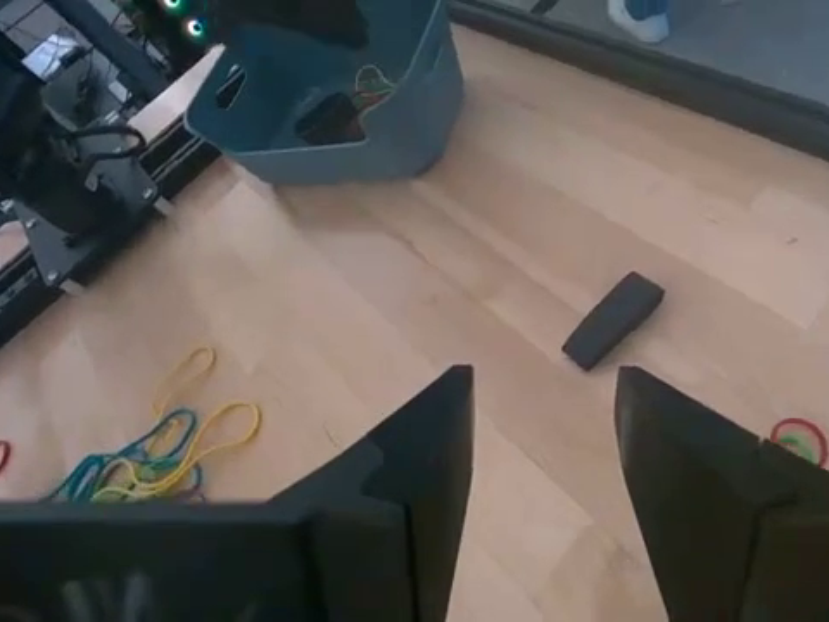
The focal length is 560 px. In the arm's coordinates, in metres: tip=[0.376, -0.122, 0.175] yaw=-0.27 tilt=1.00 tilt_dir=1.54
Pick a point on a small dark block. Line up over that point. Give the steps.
Small dark block: pixel (615, 318)
Where the gripper would land: (658, 566)
Gap right in the picture ≈ -0.002 m
Gap up in the picture ≈ 0.119 m
Picture right, in the arm's axes = (cos(yaw), sin(yaw)) = (cos(-0.27), sin(-0.27)) = (0.964, -0.267)
Picture up, in the arm's axes = (-sin(yaw), cos(yaw)) = (0.267, 0.964)
Move = gap right * picture right + gap up * picture up = -0.002 * (0.964, -0.267) + 0.119 * (0.267, 0.964) = (0.030, 0.115) m
New position = tip + move = (0.376, -0.122) + (0.030, 0.115) = (0.406, -0.007) m
Distance to move = sqrt(0.030^2 + 0.115^2) = 0.119 m
Lined up already (within 0.02 m)? 0.119 >= 0.02, so no
